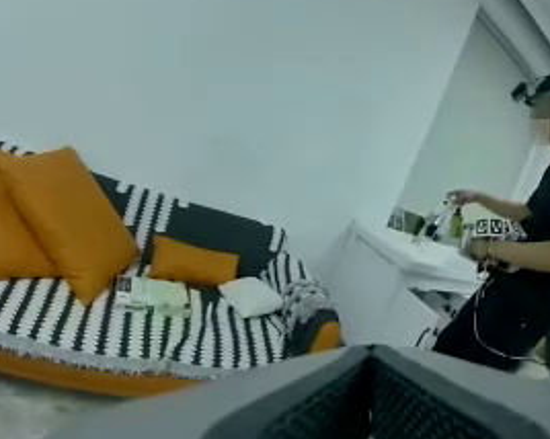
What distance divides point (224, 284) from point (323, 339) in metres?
0.487

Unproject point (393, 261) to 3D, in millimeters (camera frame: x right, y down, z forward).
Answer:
(564, 214, 1435)

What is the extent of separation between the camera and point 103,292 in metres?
1.073

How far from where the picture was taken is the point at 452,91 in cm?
179.8

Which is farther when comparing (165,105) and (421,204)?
(421,204)

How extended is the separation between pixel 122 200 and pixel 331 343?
1.029 meters

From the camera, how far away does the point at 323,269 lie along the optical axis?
1793mm

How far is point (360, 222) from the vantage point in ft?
5.718

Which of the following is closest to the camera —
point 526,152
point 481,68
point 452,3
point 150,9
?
point 150,9

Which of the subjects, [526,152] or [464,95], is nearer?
[464,95]

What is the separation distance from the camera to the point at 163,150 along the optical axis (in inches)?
54.54

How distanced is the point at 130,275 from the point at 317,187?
957 mm

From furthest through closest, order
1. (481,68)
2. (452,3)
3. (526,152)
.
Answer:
1. (526,152)
2. (481,68)
3. (452,3)

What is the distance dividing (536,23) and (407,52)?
143.3 centimetres

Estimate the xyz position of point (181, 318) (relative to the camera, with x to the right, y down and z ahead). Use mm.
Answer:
(-333, 343, 1103)

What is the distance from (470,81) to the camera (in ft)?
5.955

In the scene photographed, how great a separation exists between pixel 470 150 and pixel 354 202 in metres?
1.163

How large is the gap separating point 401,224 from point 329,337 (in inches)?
45.61

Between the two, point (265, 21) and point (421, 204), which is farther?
point (421, 204)

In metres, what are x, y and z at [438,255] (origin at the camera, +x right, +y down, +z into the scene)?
(1.030, 0.249, 1.802)

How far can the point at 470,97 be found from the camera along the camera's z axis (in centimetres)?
185.8

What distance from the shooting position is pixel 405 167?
1.724 meters

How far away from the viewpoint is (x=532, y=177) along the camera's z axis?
2279 millimetres
